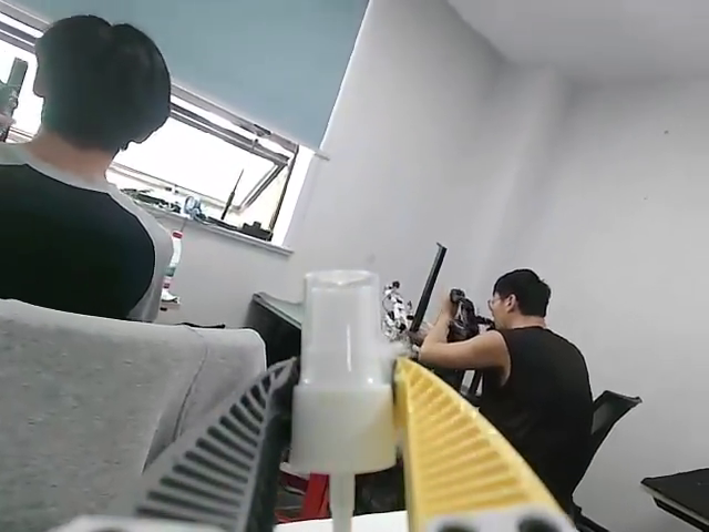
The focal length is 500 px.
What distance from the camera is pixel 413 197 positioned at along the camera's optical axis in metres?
3.040

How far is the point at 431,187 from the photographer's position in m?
3.102

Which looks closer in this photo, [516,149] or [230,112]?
[230,112]

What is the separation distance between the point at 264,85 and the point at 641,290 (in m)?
2.124

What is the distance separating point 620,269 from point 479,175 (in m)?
1.037

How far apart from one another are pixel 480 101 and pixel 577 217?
94.9 cm

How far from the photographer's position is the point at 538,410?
1367mm

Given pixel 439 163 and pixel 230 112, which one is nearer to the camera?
pixel 230 112

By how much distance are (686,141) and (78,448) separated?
3.007 meters

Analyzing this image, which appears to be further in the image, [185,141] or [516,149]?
[516,149]

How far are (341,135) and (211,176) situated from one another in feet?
2.377

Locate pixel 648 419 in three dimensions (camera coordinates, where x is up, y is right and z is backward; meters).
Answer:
(-0.732, 1.403, -2.412)

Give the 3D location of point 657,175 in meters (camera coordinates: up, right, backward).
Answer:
(0.485, 1.591, -2.655)

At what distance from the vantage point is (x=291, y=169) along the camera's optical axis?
2.524 m

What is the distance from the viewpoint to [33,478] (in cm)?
48.2

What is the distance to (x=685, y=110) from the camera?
2.632 meters

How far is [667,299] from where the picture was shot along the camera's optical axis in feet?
8.162

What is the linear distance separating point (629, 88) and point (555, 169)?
58.1 cm

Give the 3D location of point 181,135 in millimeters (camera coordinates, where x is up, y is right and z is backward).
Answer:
(580, -775, -2211)

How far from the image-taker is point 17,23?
5.574 feet

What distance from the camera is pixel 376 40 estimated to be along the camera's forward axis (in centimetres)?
262.0
